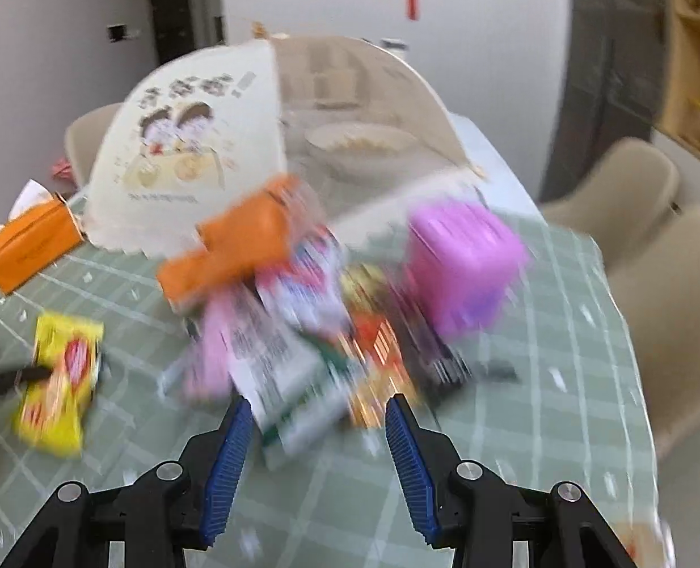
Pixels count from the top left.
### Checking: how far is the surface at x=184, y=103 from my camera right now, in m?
0.368

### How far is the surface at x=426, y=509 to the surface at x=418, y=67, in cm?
194.2

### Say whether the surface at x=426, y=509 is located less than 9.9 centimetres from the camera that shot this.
yes

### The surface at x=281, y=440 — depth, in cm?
18.6

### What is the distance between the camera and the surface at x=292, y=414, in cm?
19.0

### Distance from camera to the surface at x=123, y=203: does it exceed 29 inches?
no

